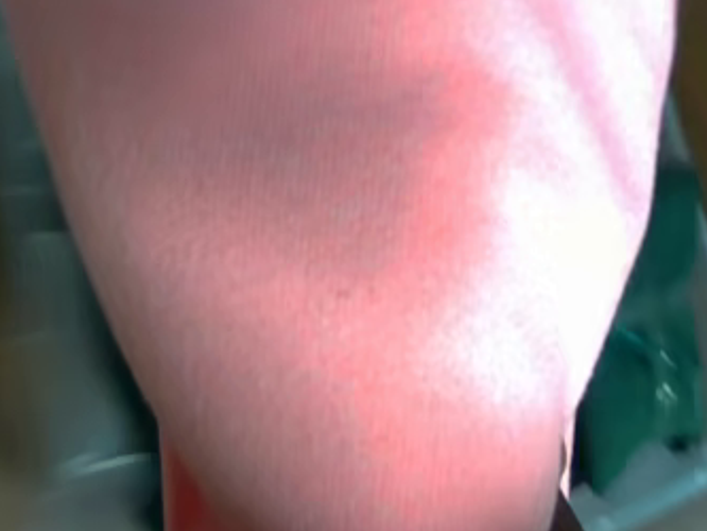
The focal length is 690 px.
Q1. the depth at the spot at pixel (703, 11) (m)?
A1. Depth: 0.753m.

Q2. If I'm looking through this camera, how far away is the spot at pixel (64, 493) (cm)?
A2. Approximately 35.1cm.

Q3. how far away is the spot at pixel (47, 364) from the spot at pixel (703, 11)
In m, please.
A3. Somewhere around 0.765m.

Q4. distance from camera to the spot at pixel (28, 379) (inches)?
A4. I'd say 14.0in.

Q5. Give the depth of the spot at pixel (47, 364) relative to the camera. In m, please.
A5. 0.361m.

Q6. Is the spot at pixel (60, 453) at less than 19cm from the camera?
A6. no

